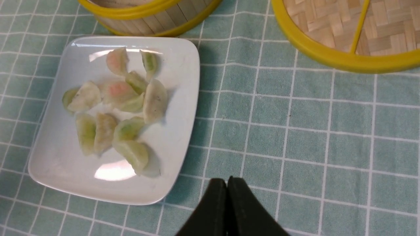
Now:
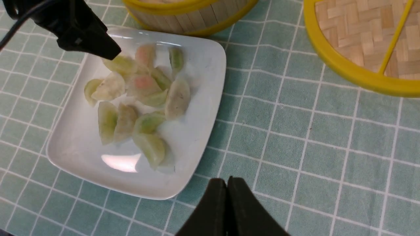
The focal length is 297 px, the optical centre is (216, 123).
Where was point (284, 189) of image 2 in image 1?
[270, 178]
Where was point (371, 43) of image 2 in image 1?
[340, 24]
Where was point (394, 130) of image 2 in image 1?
[372, 108]
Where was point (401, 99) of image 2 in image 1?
[376, 75]
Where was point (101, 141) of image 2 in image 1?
[82, 153]
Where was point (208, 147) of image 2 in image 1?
[191, 145]
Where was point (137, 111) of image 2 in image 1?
[115, 119]
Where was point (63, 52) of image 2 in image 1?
[35, 68]
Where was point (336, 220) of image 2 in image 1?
[325, 202]
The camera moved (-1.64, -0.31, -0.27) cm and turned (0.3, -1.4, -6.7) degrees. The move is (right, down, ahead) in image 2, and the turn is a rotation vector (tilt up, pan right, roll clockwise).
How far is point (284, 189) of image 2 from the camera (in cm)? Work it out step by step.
Match in image 1: (270, 178)
Lens distortion: small
Without the rotation = (270, 178) rotated by (-0.3, 1.4, 6.7) degrees = (271, 186)
Disparity in x = 271 - 284 = -13 px
Pixels from centre = 271 - 216 = 55 px
Depth = (focal length · move right - pixels from centre · move ahead) / disparity = (297 · (-1.64) - 55 · (-0.27)) / (-13) = (-487.08 - (-14.85)) / (-13) = -472.23 / (-13) = 36.3 cm
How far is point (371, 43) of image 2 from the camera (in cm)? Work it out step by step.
Match in image 1: (340, 24)
Lens distortion: small
Without the rotation = (340, 24) rotated by (-0.3, 1.4, 6.7) degrees = (359, 40)
Disparity in x = 359 - 371 = -12 px
Pixels from centre = 359 - 216 = 143 px
Depth = (focal length · move right - pixels from centre · move ahead) / disparity = (297 · (-1.64) - 143 · (-0.27)) / (-12) = (-487.08 - (-38.61)) / (-12) = -448.47 / (-12) = 37.4 cm
